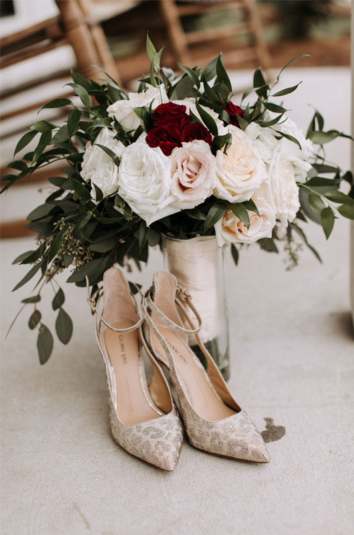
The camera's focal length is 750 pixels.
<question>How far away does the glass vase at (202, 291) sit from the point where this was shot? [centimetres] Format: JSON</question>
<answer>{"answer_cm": 93.4}</answer>
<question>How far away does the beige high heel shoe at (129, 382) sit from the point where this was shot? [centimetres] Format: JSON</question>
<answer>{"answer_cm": 93.4}</answer>
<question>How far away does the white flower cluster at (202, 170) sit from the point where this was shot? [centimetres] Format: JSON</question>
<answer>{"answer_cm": 80.4}</answer>
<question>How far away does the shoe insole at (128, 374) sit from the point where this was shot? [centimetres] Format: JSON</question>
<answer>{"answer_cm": 94.3}</answer>
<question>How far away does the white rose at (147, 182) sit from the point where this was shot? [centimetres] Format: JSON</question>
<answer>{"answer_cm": 80.1}</answer>
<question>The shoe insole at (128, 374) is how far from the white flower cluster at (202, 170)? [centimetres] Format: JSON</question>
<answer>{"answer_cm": 29.1}</answer>
